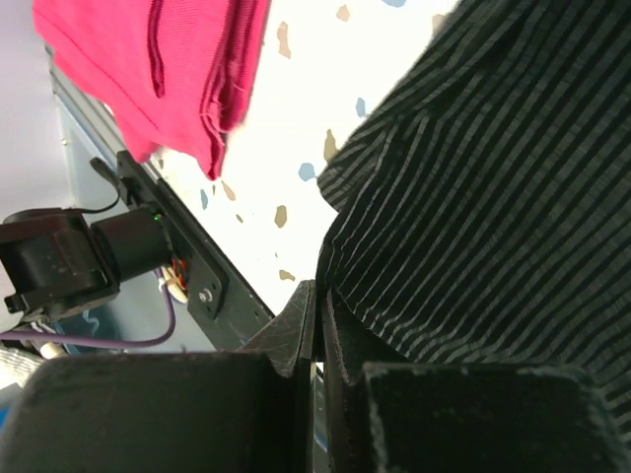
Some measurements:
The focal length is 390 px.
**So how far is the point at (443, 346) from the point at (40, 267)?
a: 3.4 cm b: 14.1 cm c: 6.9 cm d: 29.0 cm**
d

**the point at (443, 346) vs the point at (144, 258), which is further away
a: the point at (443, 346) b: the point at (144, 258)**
b

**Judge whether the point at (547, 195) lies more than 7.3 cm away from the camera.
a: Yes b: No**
a

